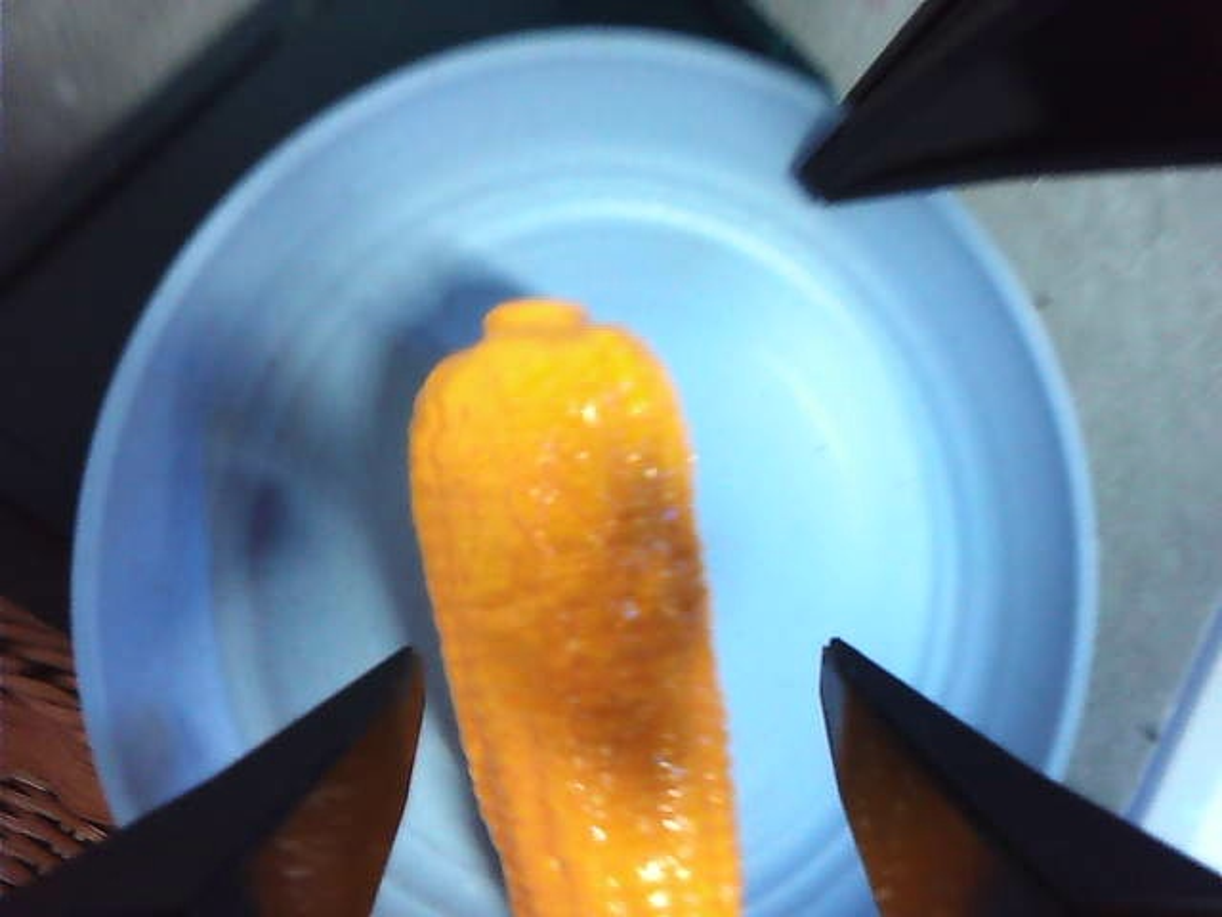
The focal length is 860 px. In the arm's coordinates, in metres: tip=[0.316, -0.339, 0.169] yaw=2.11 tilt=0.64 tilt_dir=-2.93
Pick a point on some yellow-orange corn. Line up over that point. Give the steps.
Yellow-orange corn: at (573, 614)
Where the gripper would land: (592, 669)
Gap right in the picture: about -0.004 m
Gap up in the picture: about 0.009 m
Picture right, in the arm's axes = (cos(yaw), sin(yaw)) = (cos(2.11), sin(2.11)) = (-0.513, 0.858)
Picture up, in the arm's axes = (-sin(yaw), cos(yaw)) = (-0.858, -0.513)
Move = gap right * picture right + gap up * picture up = -0.004 * (-0.513, 0.858) + 0.009 * (-0.858, -0.513) = (-0.006, -0.008) m
Target = tip + move = (0.316, -0.339) + (-0.006, -0.008) = (0.310, -0.347) m
Distance to move = sqrt((-0.006)^2 + (-0.008)^2) = 0.010 m
Lined up before moving (within 0.02 m)? 0.010 < 0.02, so yes
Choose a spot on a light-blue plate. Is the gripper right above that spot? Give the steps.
Light-blue plate: at (898, 476)
Where the gripper would land: (592, 669)
Gap right in the picture: about 0.115 m
Gap up in the picture: about 0.058 m
Picture right, in the arm's axes = (cos(yaw), sin(yaw)) = (cos(2.11), sin(2.11)) = (-0.513, 0.858)
Picture up, in the arm's axes = (-sin(yaw), cos(yaw)) = (-0.858, -0.513)
Move = gap right * picture right + gap up * picture up = 0.115 * (-0.513, 0.858) + 0.058 * (-0.858, -0.513) = (-0.109, 0.069) m
Target = tip + move = (0.316, -0.339) + (-0.109, 0.069) = (0.207, -0.270) m
Distance to move = sqrt((-0.109)^2 + 0.069^2) = 0.129 m
Lined up (within 0.02 m)? 0.129 >= 0.02, so no
